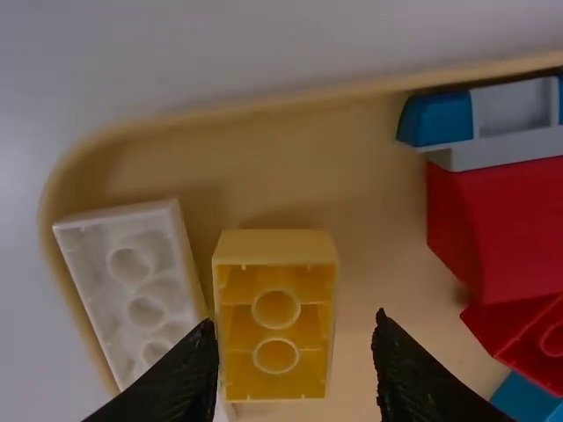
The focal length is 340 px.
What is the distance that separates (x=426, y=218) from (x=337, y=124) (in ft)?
0.139

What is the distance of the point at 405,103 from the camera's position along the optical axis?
0.097 m

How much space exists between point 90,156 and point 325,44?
7.2 centimetres

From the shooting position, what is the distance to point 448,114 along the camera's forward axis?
0.286 feet

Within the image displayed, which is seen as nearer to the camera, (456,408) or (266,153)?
(456,408)

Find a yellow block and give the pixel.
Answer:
[277,330]

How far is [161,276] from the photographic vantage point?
0.336ft

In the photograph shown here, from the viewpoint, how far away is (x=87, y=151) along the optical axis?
0.093 metres

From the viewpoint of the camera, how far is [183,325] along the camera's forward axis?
0.109 m

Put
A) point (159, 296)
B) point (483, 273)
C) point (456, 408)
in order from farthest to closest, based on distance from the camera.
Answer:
point (159, 296) > point (483, 273) > point (456, 408)

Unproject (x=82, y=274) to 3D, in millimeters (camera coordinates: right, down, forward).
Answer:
(-60, 17, 98)

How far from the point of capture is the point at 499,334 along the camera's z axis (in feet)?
0.339

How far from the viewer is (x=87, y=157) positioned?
9.5 cm

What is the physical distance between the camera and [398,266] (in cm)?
11.7

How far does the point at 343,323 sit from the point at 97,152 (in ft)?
0.321

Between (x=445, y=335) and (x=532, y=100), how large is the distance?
8.5 cm

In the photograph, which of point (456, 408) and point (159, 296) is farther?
point (159, 296)

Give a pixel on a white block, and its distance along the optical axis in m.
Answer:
(133, 268), 0.101 m

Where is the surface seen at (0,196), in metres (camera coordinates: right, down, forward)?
(-0.087, -0.005, 0.103)
